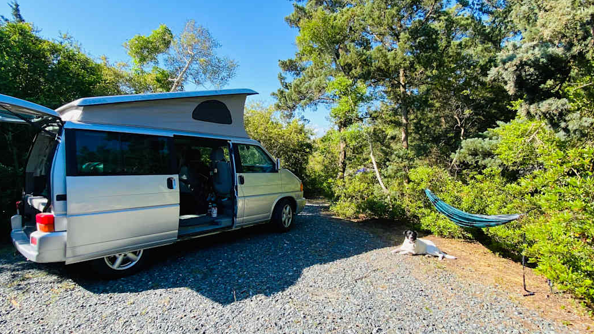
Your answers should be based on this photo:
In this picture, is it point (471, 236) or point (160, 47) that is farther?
point (160, 47)

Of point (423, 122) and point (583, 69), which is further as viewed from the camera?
point (423, 122)

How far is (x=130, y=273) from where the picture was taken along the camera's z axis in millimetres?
3632

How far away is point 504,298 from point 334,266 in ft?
7.10

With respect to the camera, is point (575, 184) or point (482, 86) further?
point (482, 86)

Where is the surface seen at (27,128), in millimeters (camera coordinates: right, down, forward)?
(-5054, -721, 4993)

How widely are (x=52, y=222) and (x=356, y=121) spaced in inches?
290

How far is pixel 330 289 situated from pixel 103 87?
761 cm

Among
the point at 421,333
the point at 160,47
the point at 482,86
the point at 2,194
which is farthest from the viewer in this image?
the point at 160,47

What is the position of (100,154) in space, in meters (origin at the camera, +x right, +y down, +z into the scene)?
(-2.37, -0.15, 3.23)

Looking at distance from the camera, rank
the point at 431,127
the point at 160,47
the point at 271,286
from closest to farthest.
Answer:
1. the point at 271,286
2. the point at 431,127
3. the point at 160,47

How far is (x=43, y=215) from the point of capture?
111 inches

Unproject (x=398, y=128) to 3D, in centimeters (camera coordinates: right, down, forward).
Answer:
(483, -185, 1307)

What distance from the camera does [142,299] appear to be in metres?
3.07

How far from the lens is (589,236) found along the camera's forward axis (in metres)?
3.32

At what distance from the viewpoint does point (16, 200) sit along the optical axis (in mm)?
5038

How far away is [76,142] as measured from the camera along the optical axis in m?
3.05

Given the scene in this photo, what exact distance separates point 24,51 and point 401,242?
9.04m

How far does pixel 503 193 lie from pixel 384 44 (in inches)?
301

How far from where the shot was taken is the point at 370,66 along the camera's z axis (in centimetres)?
1067

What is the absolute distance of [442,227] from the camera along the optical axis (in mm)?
6236

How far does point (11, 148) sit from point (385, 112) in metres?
11.2

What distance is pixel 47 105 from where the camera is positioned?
5.67 m
